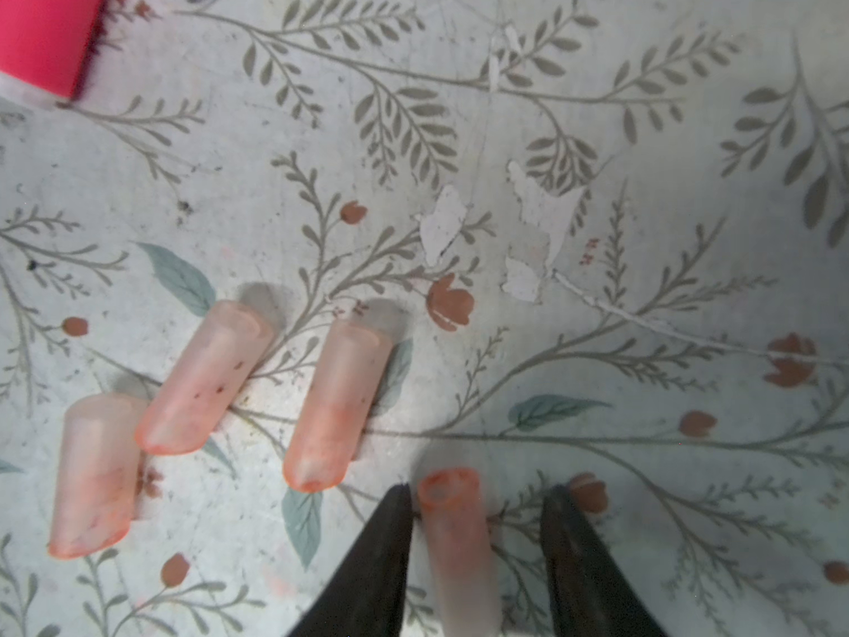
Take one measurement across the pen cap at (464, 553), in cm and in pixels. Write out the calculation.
True size: about 1.5 cm
Edge pixels: (429, 559), (491, 549)
Apparent size = sqrt((491 - 429)^2 + (559 - 549)^2) = 63 px
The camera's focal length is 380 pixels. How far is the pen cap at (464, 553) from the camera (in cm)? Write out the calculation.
Distance from the camera = focal length * true size / apparent size = 380 * 1.5 / 63 = 9.0 cm
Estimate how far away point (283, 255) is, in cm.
9.7
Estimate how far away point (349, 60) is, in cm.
9.2
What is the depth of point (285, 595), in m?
0.105
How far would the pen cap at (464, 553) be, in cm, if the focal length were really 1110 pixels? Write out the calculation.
Distance from the camera = focal length * true size / apparent size = 1110 * 1.5 / 63 = 26.4 cm
